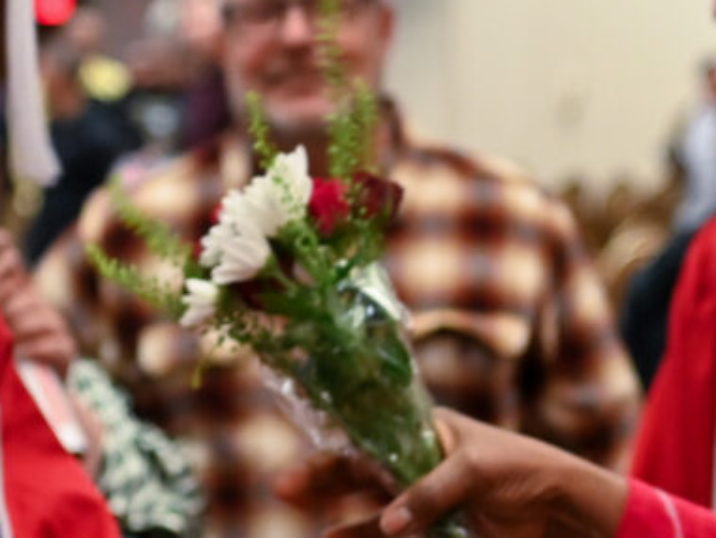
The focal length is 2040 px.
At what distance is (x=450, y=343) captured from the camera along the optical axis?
10.5 ft

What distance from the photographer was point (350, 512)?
205cm

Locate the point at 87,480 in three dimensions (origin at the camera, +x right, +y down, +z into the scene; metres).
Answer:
(-0.30, 0.23, 2.24)

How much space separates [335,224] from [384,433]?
20cm

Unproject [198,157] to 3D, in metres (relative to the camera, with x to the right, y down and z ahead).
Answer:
(-0.27, -0.19, 3.48)

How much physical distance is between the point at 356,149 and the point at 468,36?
9919 mm

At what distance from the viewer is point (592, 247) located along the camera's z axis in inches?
333

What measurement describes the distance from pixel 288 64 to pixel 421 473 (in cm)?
164

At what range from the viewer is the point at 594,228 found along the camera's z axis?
28.4ft

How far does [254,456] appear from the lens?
10.5 feet

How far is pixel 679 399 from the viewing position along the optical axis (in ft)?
8.94

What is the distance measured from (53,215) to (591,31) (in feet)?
21.6

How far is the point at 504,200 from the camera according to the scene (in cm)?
337

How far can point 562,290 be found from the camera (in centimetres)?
335

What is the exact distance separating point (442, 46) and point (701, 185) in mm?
2875

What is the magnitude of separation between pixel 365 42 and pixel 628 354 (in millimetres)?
714

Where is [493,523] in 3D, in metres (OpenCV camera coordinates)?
(0.13, 0.24, 1.94)

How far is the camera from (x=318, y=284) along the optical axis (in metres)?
1.86
